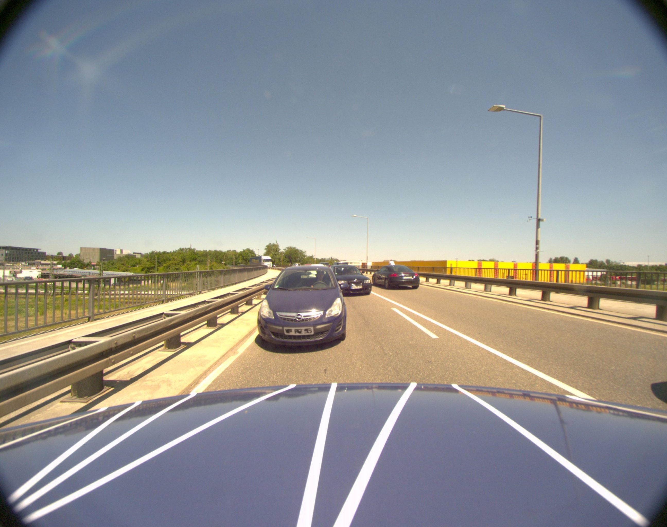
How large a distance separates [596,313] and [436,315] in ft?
13.5

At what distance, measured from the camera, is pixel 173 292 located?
8044 millimetres

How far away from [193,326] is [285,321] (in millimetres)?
1631

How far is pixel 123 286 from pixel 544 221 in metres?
16.3

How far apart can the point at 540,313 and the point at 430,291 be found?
5.42 meters

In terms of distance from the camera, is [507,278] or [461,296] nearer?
[461,296]

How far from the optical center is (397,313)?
24.3 feet

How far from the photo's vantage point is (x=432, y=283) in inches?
632

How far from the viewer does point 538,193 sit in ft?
37.1

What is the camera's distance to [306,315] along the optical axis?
4017 millimetres

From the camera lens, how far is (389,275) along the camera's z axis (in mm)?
12577

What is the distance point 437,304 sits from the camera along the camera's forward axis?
876 centimetres

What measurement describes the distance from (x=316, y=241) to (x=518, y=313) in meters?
59.3

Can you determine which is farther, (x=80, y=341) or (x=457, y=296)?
(x=457, y=296)

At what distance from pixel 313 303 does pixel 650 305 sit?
7.38 meters

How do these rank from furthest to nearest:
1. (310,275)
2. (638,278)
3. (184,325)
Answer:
(638,278)
(310,275)
(184,325)

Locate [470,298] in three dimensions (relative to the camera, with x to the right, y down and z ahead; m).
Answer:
(5.83, 1.37, 10.09)

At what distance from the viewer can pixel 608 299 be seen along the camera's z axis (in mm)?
5942

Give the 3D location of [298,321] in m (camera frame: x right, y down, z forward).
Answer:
(-0.60, 0.91, 3.86)

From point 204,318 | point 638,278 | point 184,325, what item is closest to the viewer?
point 184,325

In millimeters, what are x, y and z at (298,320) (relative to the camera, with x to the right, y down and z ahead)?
(-603, 893, 3853)

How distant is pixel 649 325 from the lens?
17.5 feet

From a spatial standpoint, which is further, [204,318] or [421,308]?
[421,308]
